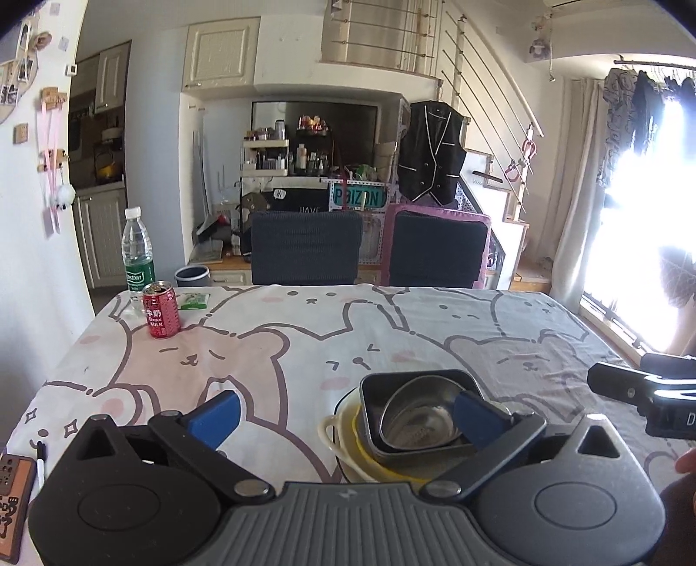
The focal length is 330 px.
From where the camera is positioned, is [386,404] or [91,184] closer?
[386,404]

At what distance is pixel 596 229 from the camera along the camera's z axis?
2252 millimetres

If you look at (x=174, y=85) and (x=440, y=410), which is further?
(x=174, y=85)

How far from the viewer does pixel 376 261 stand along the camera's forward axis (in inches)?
93.02

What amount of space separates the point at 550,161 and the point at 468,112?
52.34 inches

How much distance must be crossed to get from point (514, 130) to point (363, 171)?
123.2 cm

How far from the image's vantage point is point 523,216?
246.2 cm

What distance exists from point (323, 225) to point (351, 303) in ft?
1.542

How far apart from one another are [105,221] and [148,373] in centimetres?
219.5

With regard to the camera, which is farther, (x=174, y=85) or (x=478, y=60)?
(x=478, y=60)

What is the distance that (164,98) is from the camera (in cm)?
149.6

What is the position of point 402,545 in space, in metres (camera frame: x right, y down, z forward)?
(0.009, 0.038, 0.044)

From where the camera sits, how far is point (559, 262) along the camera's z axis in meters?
2.534

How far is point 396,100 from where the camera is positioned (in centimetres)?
182.5

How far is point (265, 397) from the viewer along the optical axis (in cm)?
44.6

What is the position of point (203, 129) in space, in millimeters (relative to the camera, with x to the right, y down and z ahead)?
(-1130, -1493, 2069)

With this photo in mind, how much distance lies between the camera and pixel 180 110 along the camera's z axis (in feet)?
5.217

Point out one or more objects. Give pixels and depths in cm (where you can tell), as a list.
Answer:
- phone [13,492]
- green packet [193,301]: 66.6 cm
- bear-print tablecloth [348,334]: 60.9 cm
- pen [39,462]
- yellow plate [363,439]: 31.0 cm
- cream handled dish [333,432]: 34.5 cm
